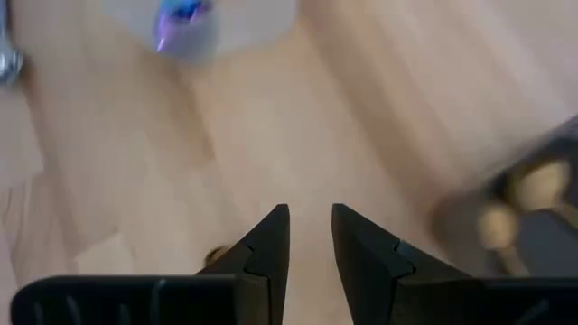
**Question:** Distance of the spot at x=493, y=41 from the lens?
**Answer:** 9.1 in

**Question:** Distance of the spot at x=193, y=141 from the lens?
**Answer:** 9.4 in

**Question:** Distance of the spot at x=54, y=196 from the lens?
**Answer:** 9.5 in

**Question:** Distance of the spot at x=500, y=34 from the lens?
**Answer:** 9.1 in

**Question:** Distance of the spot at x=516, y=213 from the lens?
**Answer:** 8.0 in

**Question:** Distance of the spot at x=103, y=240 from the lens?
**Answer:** 9.0 in

